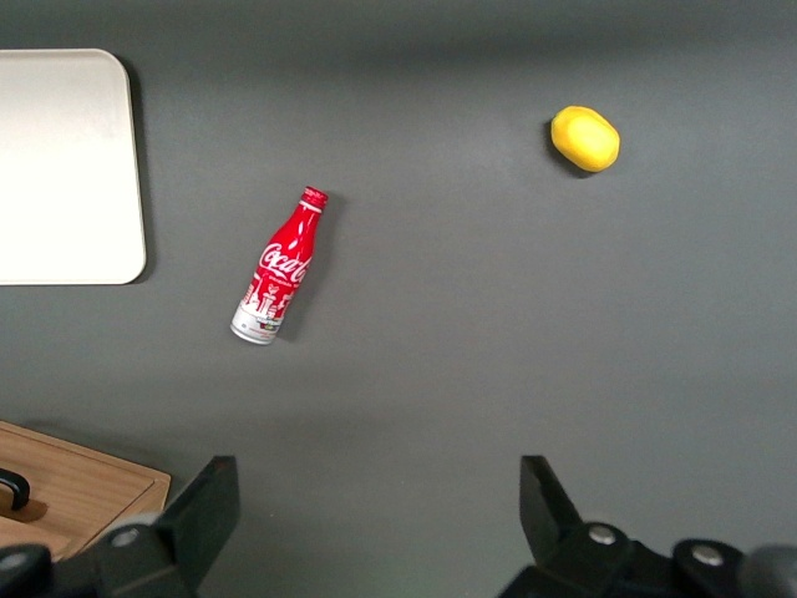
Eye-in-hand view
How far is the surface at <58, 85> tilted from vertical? Approximately 90 deg
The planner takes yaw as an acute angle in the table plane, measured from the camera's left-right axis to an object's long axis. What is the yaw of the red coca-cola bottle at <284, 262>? Approximately 61 deg
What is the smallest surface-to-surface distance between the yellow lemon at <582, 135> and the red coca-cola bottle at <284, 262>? Approximately 9.9 inches
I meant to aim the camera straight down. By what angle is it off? Approximately 11 deg
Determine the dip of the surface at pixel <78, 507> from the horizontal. Approximately 88 deg
